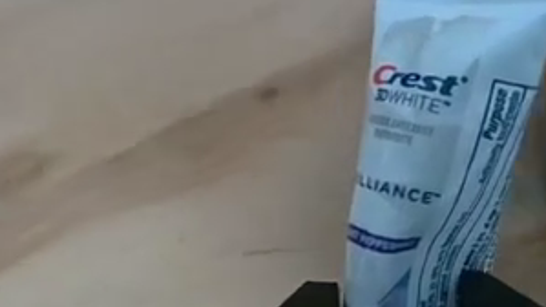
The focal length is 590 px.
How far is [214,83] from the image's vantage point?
0.126 metres

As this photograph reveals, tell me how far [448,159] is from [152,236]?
72mm

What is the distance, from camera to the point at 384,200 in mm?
95

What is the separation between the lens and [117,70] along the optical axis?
0.431 feet

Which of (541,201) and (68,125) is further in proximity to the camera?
(68,125)

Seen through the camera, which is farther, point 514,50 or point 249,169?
point 249,169

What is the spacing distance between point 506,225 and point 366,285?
0.037m

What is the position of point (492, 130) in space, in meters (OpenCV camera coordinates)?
(0.035, -0.004, 0.091)

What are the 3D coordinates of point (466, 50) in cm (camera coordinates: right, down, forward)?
(3.0, -1.6, 8.9)

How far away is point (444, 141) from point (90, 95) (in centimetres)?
7.9

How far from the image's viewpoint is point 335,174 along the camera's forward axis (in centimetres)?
12.3

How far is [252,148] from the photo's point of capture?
0.414 feet

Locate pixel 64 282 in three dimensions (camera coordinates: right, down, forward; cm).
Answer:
(-4.8, 3.0, 14.3)

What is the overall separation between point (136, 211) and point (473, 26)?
3.26 inches

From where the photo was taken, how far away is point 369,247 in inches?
3.81

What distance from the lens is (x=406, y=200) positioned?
9.4 cm

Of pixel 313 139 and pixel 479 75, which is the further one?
pixel 313 139

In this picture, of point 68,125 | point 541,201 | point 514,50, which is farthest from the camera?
point 68,125

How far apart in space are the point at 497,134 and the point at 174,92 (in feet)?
0.224

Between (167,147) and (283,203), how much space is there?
28 mm

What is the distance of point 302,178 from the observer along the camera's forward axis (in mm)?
124

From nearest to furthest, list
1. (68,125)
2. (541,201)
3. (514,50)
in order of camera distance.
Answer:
(514,50), (541,201), (68,125)

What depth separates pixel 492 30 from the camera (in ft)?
0.292
